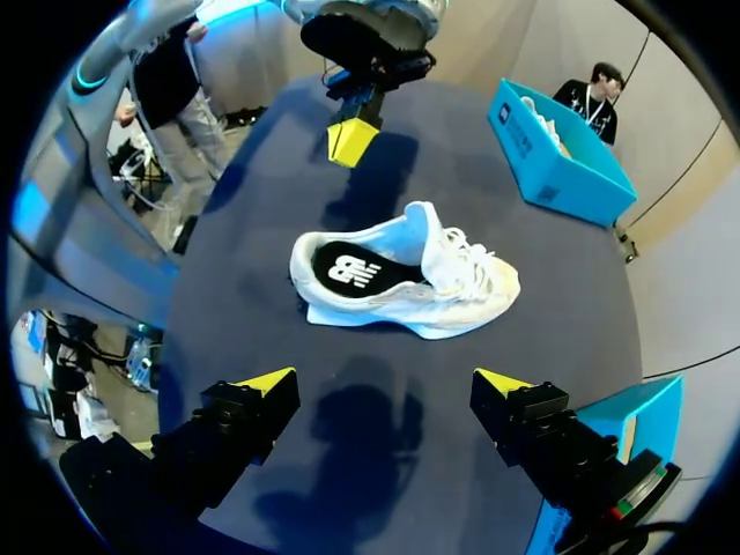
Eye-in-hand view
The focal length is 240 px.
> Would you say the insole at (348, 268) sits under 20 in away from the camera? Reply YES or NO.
YES
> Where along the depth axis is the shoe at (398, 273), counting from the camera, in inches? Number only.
11.7
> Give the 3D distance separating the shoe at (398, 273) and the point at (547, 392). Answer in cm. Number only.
24.0
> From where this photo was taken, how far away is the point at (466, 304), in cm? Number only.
26.7
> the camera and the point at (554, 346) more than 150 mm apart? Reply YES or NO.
YES
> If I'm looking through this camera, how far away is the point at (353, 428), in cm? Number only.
26.3
